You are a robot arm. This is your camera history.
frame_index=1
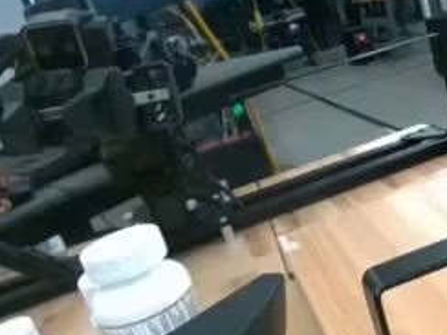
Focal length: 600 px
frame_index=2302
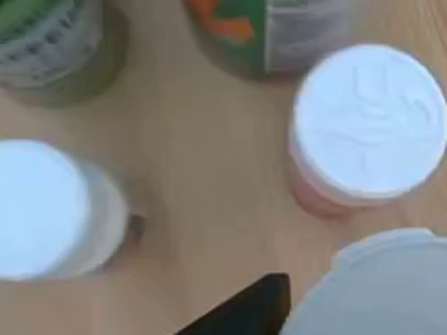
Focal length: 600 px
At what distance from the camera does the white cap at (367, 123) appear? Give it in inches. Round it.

Roughly 5 inches.

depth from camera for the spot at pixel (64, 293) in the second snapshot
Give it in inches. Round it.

Roughly 9 inches.

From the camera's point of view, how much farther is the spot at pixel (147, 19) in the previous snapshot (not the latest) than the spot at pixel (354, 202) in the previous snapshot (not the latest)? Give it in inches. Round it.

About 19 inches further away.

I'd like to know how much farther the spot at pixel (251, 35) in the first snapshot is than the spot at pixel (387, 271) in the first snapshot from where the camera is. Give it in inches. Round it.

The spot at pixel (251, 35) in the first snapshot sits 171 inches further back.

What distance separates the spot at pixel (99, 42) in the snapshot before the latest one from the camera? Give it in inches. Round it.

The depth is 22 inches.

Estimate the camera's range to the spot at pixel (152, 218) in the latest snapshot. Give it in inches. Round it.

It's about 9 inches away.

